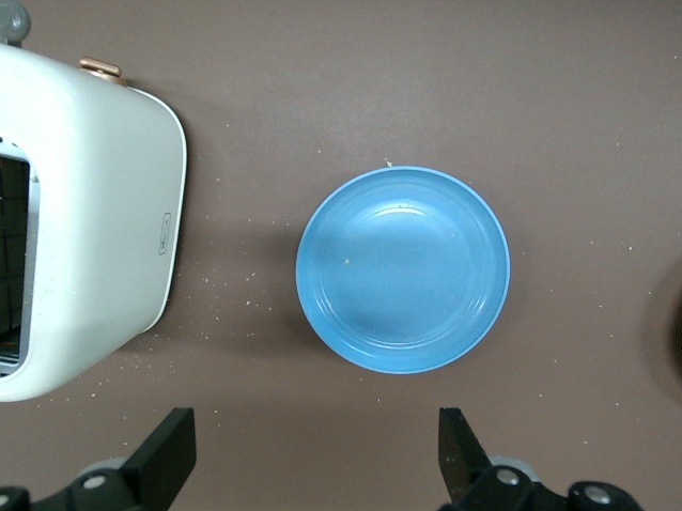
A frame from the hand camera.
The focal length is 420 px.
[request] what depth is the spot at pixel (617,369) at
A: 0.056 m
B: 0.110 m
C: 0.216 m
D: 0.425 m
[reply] D
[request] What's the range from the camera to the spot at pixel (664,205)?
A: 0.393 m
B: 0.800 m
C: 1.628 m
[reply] A
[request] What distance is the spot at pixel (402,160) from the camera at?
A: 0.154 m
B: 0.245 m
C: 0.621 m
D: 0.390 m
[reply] D
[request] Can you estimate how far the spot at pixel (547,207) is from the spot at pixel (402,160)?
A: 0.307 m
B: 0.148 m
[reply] B
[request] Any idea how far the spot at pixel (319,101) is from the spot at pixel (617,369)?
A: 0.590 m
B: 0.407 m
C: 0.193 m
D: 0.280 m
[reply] B
